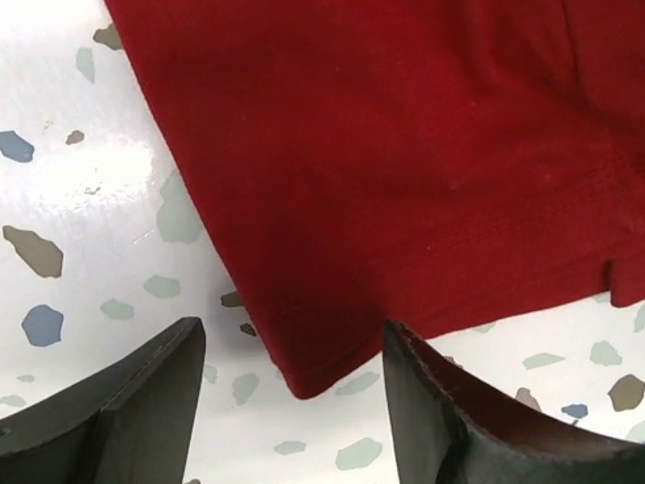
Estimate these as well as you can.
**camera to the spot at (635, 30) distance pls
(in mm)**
Roughly 129 mm from the viewpoint.

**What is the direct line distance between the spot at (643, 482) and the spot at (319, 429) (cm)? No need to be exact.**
Roughly 16 cm.

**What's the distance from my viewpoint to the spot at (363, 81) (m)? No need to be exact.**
Its depth is about 0.13 m.

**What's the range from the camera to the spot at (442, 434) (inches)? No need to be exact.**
3 in or so.

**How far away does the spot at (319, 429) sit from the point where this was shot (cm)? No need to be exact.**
19 cm or so.

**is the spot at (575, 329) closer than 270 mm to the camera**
yes

